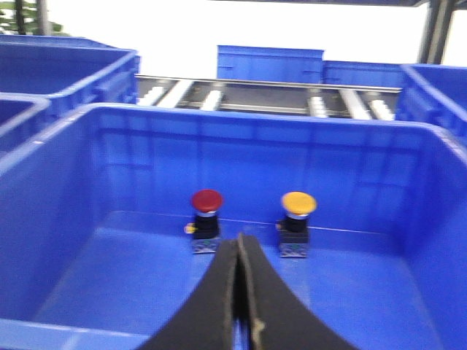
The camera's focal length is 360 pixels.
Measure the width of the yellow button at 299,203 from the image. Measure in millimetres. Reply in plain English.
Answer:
Maybe 38 millimetres.
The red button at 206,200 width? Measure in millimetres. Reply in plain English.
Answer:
Maybe 35 millimetres.
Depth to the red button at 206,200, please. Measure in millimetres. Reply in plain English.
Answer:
Roughly 406 millimetres from the viewpoint.
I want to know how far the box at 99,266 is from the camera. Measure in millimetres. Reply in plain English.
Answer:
Somewhere near 413 millimetres.
